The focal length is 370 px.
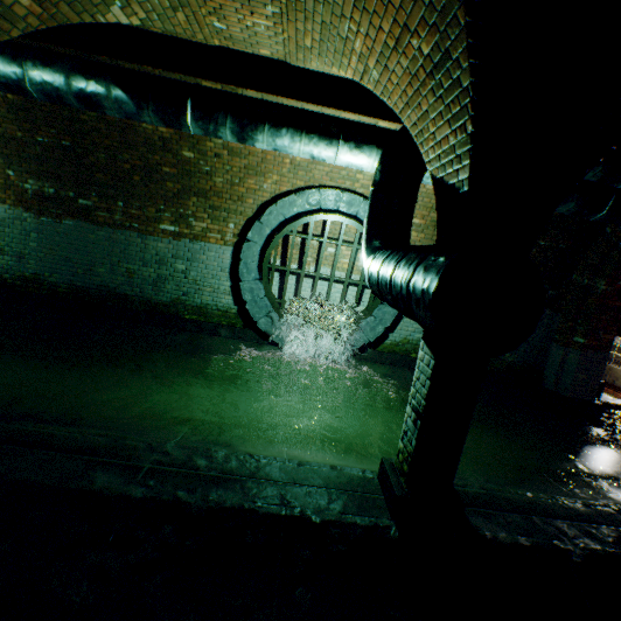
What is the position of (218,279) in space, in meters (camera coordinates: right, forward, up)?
(-1.92, 7.91, 0.64)

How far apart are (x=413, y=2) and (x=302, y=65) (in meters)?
2.49

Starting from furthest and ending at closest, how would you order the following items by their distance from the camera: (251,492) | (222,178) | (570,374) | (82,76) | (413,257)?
(570,374) > (222,178) > (82,76) > (251,492) > (413,257)

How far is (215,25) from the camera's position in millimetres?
4208

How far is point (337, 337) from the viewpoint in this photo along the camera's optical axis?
789 centimetres

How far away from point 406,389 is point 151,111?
21.1 ft

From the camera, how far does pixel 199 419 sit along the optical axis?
5085mm

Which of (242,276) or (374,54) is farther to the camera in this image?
(242,276)

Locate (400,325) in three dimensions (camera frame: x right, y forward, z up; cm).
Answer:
(200, 818, -33)

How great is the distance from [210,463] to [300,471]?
34.3 inches

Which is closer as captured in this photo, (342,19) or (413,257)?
(413,257)

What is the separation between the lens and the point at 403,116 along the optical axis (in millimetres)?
3593

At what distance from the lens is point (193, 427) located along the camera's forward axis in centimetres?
482

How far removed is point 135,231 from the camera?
768cm

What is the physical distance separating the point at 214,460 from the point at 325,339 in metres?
4.50

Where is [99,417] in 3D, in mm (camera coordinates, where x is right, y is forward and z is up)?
(-2585, 4678, -1315)

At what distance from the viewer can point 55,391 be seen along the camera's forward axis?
17.8 feet

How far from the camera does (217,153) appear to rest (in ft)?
23.0

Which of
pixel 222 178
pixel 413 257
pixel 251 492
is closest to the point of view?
pixel 413 257

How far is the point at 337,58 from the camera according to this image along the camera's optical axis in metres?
3.95

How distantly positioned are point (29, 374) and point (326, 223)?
565 centimetres

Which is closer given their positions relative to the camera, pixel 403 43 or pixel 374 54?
pixel 403 43

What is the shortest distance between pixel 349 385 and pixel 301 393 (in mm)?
1056
